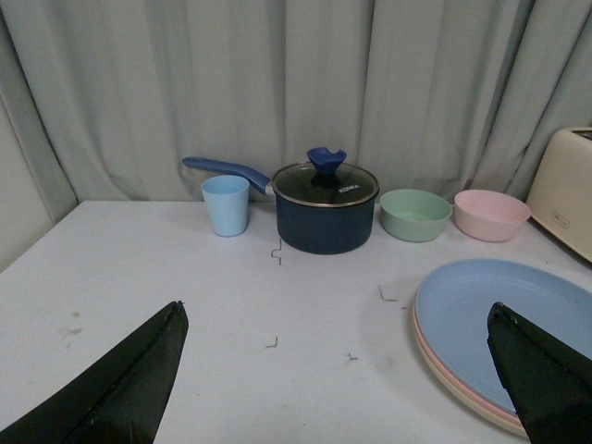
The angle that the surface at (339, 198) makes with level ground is 6°.
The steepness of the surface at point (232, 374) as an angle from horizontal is 0°.
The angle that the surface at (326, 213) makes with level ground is 87°.
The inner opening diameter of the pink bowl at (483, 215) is 10.5 cm.
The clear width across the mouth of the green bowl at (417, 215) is 10.6 cm.
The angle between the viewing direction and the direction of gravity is 60°.
